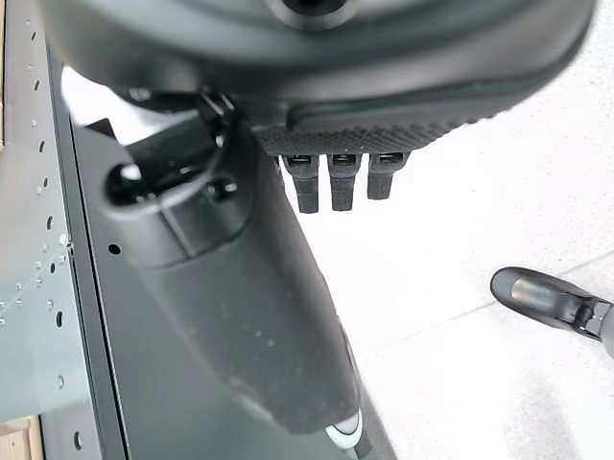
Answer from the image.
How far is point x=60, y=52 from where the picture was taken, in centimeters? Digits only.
4.8
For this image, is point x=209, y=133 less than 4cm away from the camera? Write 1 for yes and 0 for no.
0
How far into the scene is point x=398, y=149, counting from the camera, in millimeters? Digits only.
86
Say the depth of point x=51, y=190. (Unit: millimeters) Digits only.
289
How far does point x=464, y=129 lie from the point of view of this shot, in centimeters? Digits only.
48.3
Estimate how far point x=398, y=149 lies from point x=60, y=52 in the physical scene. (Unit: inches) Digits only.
3.1
